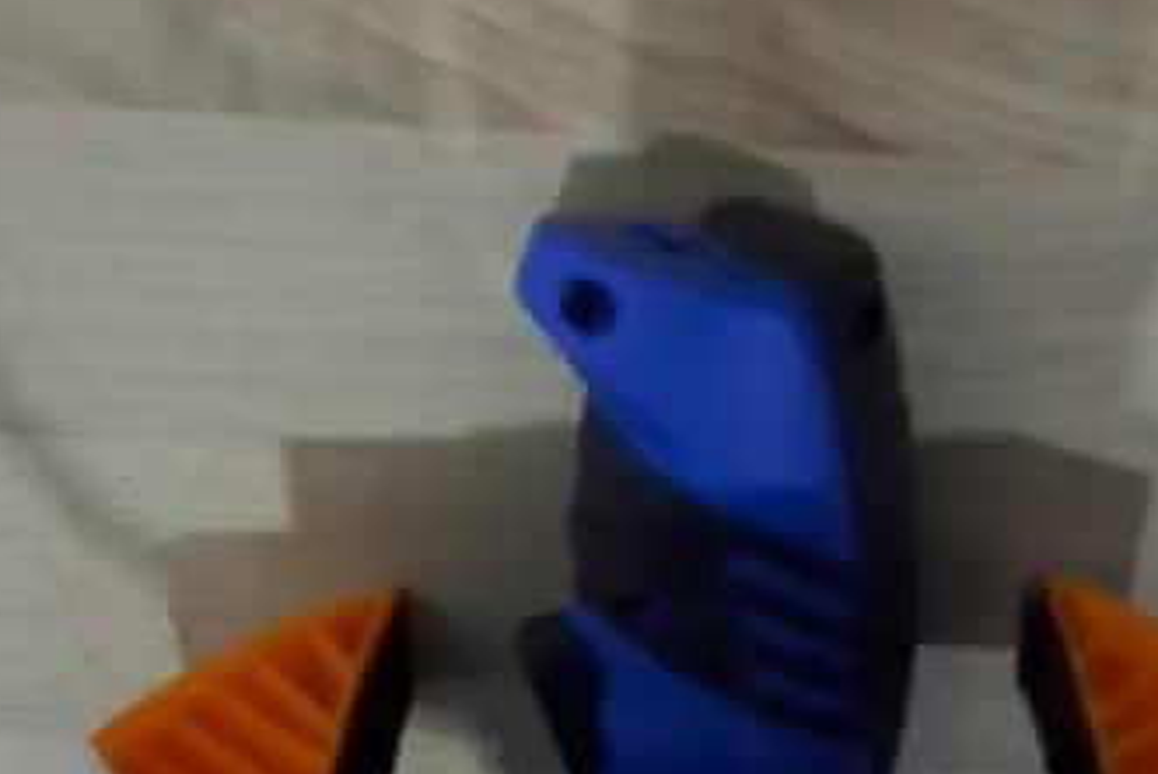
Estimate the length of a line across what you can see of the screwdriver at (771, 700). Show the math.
True size: about 5.6 cm
Endpoints: (537, 700), (907, 700)
Size in pixels = 907 - 537 = 370 px
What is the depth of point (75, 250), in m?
0.17
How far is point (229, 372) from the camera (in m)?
0.18
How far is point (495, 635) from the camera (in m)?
0.20
